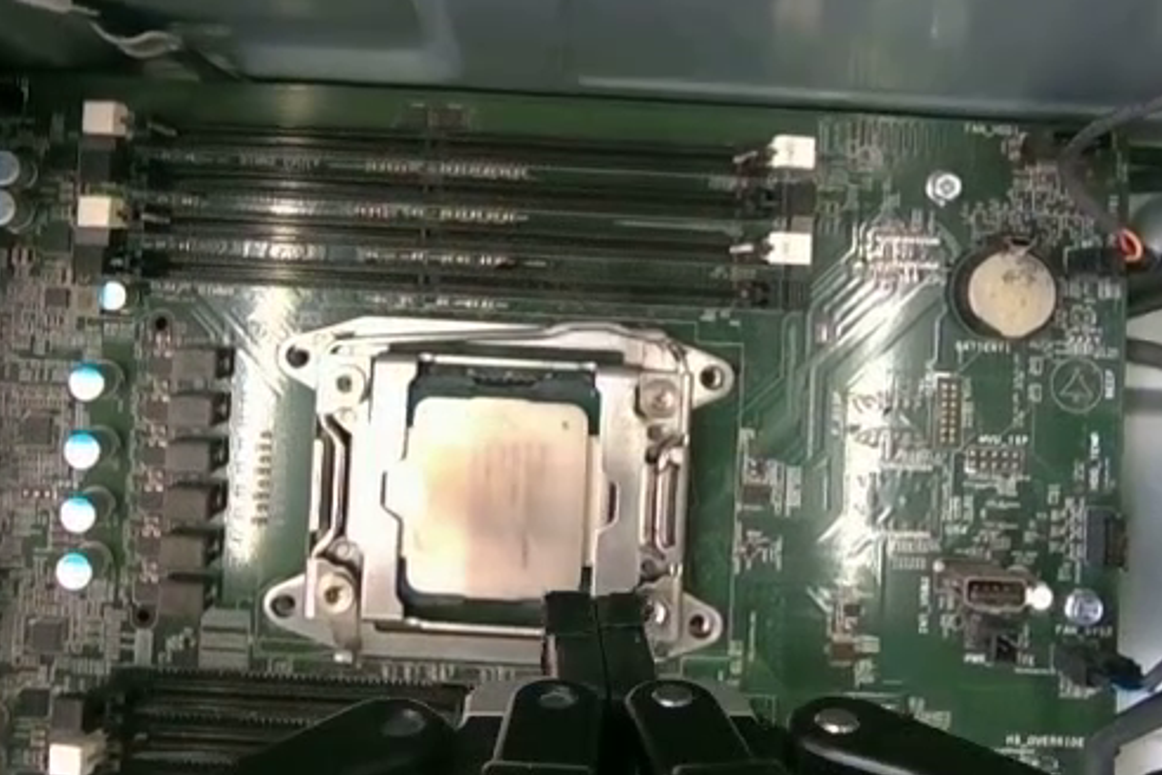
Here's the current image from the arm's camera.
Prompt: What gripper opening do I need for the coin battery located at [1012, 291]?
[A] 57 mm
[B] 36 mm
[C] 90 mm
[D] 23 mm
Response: [D] 23 mm

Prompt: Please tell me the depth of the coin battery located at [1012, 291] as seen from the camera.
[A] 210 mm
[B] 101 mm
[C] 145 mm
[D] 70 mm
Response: [A] 210 mm

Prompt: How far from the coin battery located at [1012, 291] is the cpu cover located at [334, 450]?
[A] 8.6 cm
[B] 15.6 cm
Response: [B] 15.6 cm

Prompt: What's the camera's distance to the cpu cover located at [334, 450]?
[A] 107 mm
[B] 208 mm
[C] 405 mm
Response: [B] 208 mm

